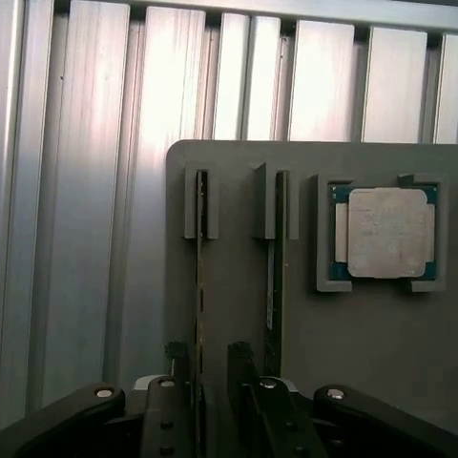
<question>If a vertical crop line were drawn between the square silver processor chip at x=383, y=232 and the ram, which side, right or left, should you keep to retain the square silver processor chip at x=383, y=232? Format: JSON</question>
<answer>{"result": "right"}</answer>
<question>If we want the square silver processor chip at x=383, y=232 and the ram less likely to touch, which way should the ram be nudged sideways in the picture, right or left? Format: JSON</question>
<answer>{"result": "left"}</answer>
